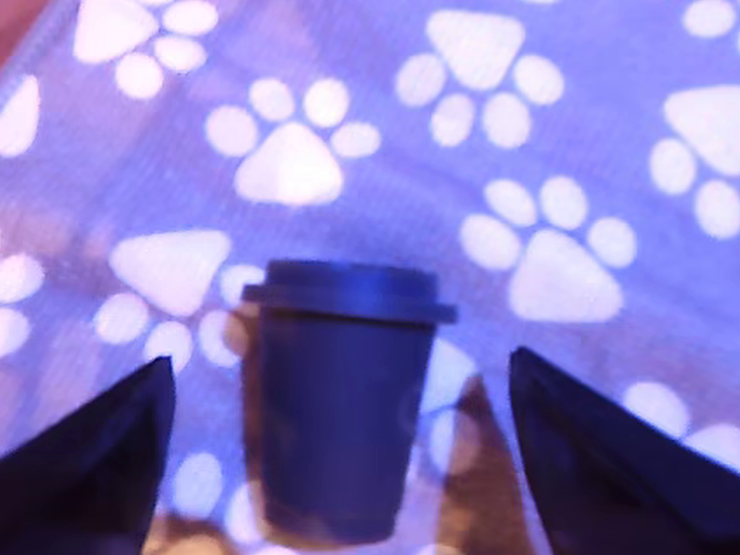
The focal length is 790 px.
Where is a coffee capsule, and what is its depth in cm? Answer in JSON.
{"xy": [344, 391], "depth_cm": 11.9}
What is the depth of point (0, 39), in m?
0.176
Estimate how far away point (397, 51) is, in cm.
16.6
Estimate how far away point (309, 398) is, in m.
0.120
